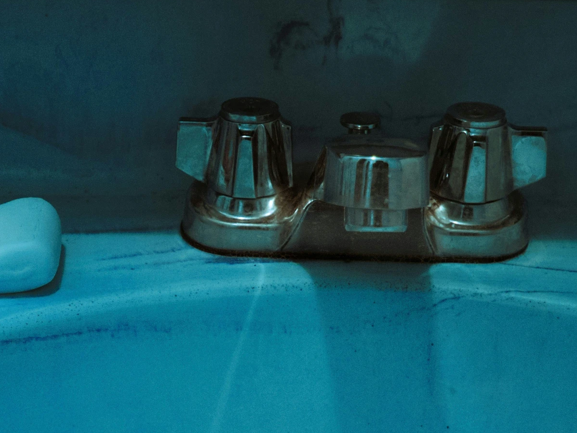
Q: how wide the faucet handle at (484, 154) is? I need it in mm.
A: 49 mm
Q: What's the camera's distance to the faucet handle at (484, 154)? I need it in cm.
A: 57.5 cm
